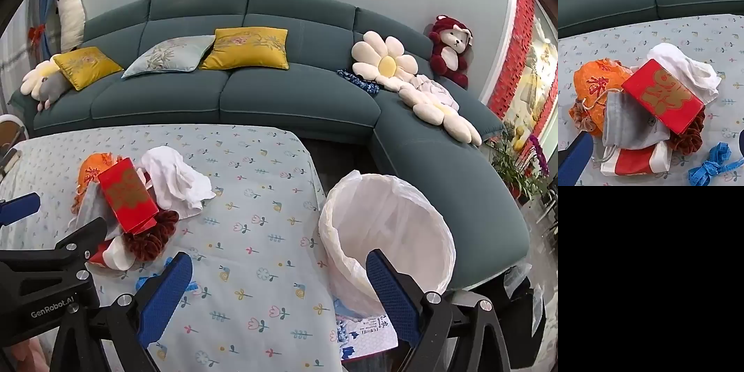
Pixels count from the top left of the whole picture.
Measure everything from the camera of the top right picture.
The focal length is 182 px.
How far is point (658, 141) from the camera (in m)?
0.216
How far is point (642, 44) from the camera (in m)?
0.416
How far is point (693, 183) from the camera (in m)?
0.204
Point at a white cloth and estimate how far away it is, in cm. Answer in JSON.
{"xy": [688, 69], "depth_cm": 28.3}
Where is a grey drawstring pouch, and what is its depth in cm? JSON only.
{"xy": [631, 121], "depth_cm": 22.5}
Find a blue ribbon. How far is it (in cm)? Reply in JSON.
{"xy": [711, 163], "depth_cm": 22.2}
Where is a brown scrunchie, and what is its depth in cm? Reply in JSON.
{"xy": [690, 136], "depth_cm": 23.3}
